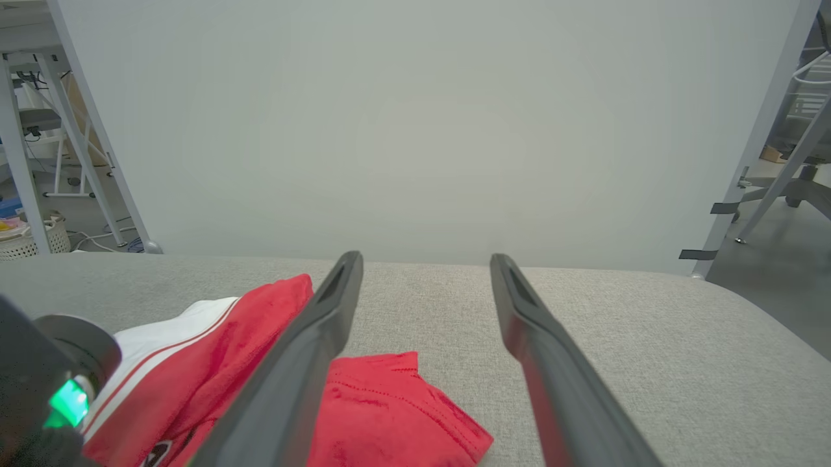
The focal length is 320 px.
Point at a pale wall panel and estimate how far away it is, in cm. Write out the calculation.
Pixel: (416, 130)
Opposite edges: (110, 136), (748, 136)
Size in the image = 748 − 110 = 638 px
Actual size ≈ 116.1 cm
Depth = focal length × actual size ÷ size in the image = 320 × 116.1 ÷ 638 = 58.2 cm
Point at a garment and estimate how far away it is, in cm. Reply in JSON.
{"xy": [382, 408], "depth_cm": 16.7}
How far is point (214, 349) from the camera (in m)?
0.197
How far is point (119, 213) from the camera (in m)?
1.588
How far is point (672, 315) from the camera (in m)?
0.319
